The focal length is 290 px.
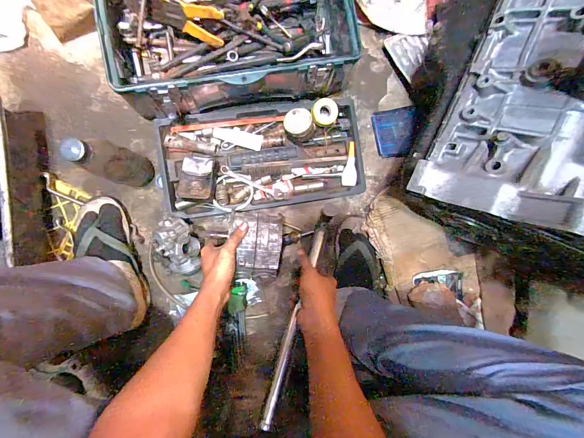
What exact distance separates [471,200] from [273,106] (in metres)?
0.429

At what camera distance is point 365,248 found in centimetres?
64.3

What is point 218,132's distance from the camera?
2.022 feet

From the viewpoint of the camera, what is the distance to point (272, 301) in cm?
66.2

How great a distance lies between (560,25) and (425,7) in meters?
0.355

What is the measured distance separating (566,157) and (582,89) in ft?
0.284

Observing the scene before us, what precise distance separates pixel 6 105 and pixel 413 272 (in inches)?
36.38

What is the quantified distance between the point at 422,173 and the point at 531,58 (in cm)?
22.7

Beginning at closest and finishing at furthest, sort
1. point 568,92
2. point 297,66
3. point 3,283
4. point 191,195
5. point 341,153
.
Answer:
point 3,283 < point 568,92 < point 297,66 < point 191,195 < point 341,153

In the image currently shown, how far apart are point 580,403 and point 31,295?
60.7 cm

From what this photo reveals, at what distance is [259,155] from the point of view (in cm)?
61.5

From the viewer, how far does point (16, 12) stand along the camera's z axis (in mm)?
595

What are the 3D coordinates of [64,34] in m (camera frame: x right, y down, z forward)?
(-0.446, -0.363, 0.579)

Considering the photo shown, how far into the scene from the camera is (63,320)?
406mm

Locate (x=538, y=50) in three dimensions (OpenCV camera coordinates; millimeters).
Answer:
(353, -241, 422)

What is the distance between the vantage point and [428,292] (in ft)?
2.108

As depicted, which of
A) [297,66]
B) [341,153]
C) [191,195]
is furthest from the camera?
[341,153]

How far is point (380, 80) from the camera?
702 millimetres

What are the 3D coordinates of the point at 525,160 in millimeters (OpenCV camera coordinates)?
(316, -80, 400)

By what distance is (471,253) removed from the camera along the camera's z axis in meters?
0.672

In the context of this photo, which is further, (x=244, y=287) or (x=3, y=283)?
(x=244, y=287)

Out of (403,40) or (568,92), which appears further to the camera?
(403,40)

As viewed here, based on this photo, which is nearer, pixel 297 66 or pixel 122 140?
pixel 297 66
